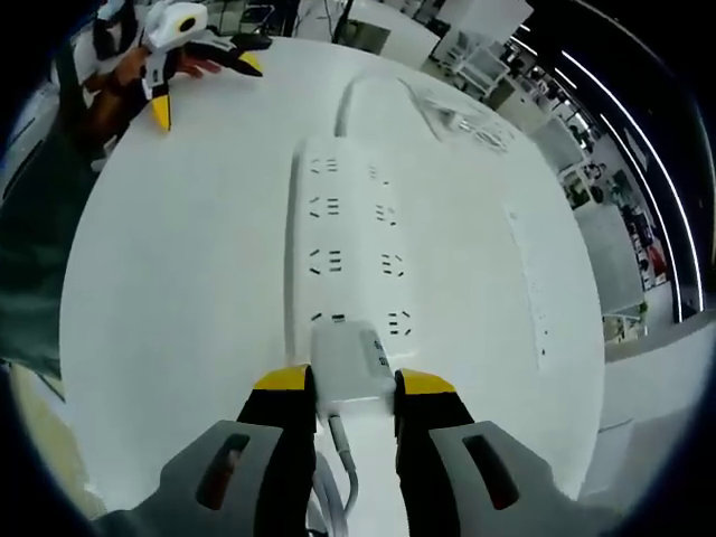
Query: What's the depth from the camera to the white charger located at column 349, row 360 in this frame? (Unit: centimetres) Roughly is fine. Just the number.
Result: 10
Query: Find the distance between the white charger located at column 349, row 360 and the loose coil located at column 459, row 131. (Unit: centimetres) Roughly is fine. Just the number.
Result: 47
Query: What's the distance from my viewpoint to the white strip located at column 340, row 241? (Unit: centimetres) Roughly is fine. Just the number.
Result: 17
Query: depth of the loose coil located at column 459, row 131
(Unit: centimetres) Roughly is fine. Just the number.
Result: 38
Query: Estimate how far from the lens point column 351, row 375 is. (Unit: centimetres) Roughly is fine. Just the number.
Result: 10
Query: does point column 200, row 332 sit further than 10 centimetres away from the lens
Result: Yes.
